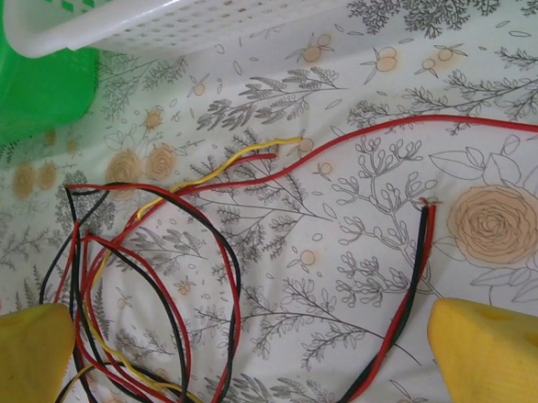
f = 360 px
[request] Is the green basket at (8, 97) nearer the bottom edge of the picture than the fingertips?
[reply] no
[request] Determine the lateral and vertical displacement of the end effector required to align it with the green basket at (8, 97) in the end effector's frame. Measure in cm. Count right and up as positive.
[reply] -16.6, 2.1
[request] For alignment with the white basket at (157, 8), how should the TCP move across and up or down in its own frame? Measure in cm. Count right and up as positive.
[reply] -3.9, 7.5
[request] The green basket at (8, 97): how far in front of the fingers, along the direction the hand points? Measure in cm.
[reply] 18.1
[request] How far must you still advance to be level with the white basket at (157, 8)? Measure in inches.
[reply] 4.1
